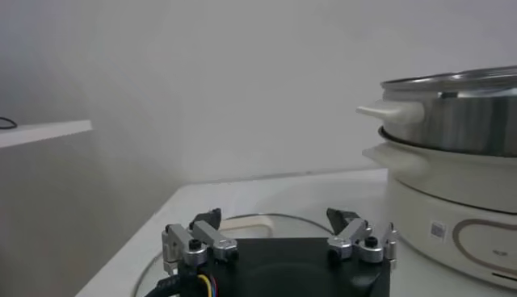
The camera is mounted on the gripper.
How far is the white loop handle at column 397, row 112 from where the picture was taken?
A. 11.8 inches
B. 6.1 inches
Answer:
A.
